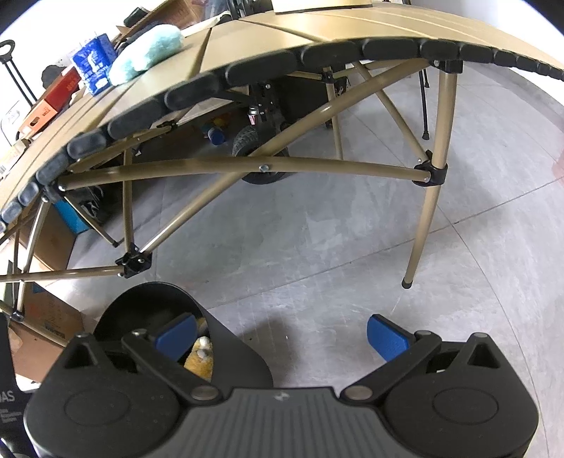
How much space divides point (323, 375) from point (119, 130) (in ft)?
1.624

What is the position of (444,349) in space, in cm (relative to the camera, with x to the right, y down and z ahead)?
(5.7, 3.4, 7.7)

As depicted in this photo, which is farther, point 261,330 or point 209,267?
point 209,267

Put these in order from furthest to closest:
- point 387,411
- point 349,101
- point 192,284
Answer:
point 192,284 → point 349,101 → point 387,411

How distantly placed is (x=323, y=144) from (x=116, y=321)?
2.669 ft

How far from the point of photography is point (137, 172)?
195 millimetres

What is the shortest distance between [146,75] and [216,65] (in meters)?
0.118

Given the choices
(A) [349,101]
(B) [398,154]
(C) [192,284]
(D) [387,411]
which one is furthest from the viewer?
(B) [398,154]

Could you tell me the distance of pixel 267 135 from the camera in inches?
25.57

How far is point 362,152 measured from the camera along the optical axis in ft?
2.589

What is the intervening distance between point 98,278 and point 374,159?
1.015m

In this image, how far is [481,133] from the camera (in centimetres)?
74.7

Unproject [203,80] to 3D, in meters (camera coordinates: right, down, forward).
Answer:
(-0.033, -0.073, 0.088)

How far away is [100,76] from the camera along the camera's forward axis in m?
0.208

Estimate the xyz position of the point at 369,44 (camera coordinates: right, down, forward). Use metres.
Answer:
(0.038, -0.093, 0.084)

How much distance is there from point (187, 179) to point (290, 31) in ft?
2.900

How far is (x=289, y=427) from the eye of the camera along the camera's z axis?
46 millimetres

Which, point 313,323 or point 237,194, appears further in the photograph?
point 237,194

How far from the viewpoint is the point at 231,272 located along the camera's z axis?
0.644 meters

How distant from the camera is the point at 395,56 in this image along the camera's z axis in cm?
8.8

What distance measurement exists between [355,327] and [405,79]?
53.29 inches

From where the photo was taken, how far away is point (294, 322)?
1.770 feet

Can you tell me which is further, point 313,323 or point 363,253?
point 363,253
